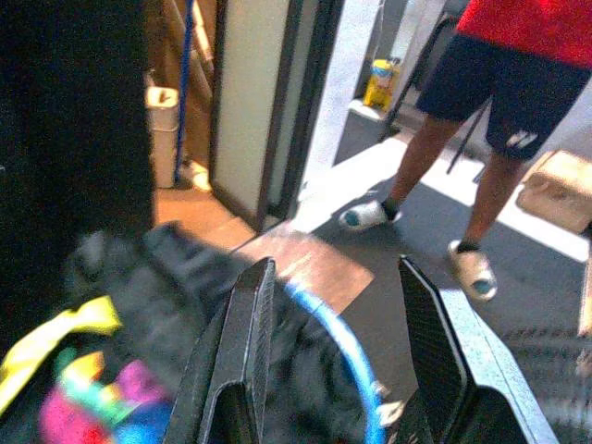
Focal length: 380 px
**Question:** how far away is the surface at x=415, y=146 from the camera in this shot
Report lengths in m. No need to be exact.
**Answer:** 1.25

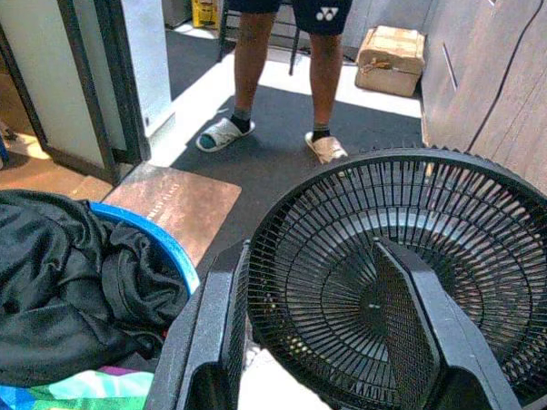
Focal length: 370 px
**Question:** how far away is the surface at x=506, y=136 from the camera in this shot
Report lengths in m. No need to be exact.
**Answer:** 0.78

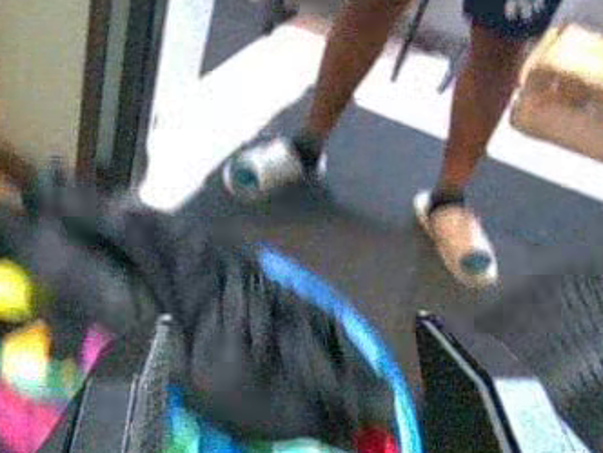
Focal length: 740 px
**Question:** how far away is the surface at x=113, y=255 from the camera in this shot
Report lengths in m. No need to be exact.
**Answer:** 0.41

